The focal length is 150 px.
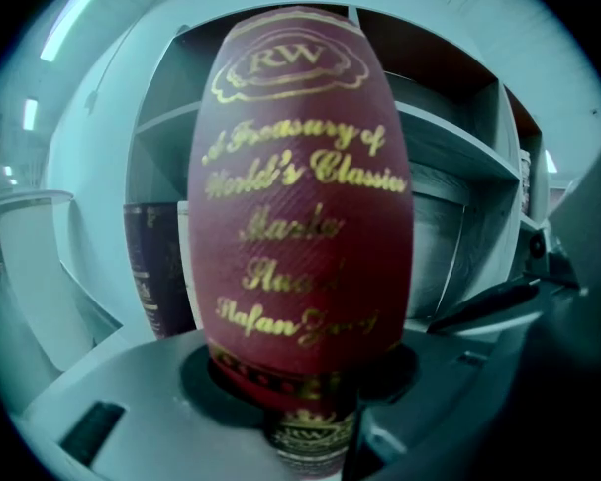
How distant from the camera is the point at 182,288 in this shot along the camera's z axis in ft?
0.611

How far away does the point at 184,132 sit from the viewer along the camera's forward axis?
0.156 meters

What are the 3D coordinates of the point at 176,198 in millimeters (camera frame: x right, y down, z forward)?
(-236, -80, 235)

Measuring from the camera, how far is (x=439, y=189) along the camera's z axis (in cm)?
21.2

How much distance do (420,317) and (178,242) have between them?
0.511 meters

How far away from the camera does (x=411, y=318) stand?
27.7cm

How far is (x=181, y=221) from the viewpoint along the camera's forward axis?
0.121 m

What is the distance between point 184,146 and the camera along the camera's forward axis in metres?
0.201

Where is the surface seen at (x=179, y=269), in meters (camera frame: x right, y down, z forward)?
(-0.176, 0.041, 0.182)

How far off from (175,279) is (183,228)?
0.108 m

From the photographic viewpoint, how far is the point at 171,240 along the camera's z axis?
167 millimetres

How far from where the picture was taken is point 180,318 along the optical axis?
17.6 cm

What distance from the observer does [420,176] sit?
210mm

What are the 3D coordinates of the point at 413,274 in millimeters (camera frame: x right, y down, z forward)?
(242, 71, 269)
